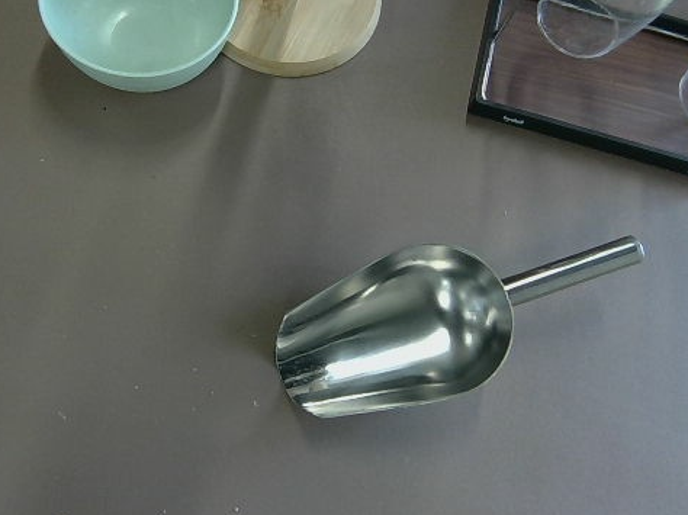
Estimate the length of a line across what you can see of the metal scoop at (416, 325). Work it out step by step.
Physical size ≈ 23.9 cm
Edges: (279, 368), (643, 256)
Size in the image = √((643 - 279)² + (368 - 256)²) = 381 px
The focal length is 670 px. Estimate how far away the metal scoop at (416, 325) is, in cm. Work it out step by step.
Depth = focal length · physical size / size in the image = 670 · 23.9 / 381 = 42.0 cm
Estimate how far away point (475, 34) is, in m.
0.541
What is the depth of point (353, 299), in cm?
42.4
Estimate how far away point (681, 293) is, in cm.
47.8
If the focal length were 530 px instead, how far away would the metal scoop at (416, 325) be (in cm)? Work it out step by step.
Depth = focal length · physical size / size in the image = 530 · 23.9 / 381 = 33.2 cm
